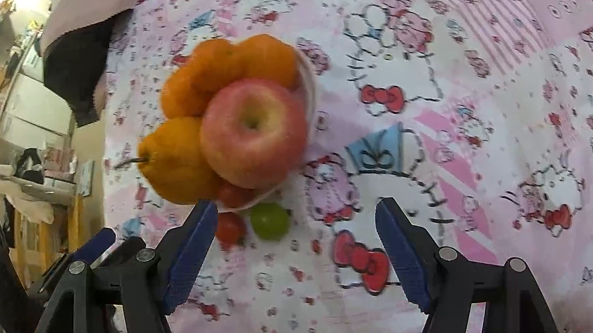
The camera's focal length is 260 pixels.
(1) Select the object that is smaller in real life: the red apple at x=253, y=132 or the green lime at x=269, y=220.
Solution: The green lime
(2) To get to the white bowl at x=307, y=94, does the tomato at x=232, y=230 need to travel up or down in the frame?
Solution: Up
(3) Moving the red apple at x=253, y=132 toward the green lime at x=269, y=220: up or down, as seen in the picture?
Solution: Down
